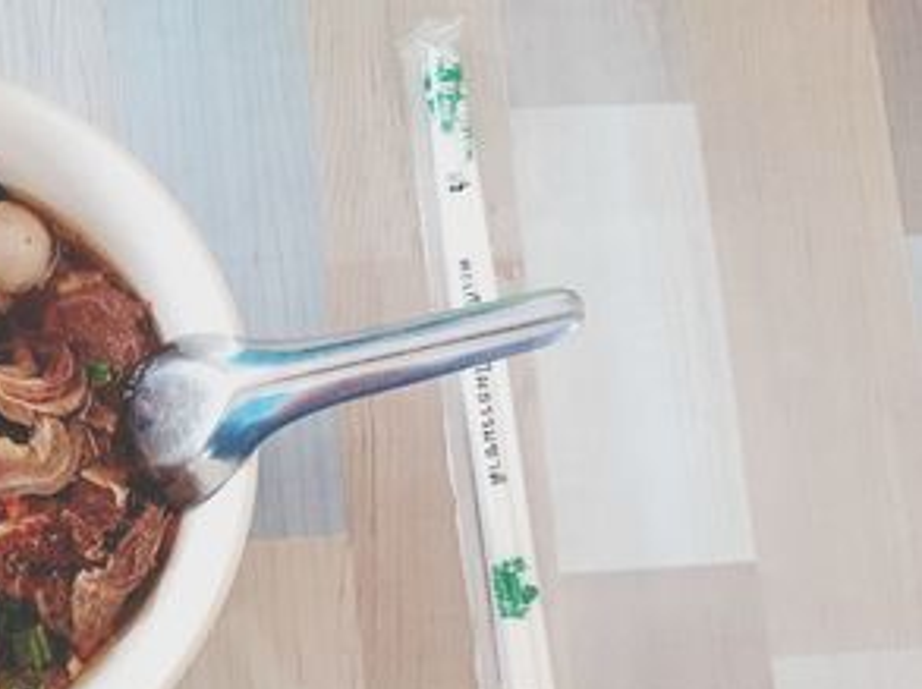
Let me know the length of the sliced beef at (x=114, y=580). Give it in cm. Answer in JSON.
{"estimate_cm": 3.9}
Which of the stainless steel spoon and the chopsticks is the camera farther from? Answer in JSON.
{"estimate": "chopsticks"}
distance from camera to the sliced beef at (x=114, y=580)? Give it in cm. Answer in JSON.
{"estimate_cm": 55.8}
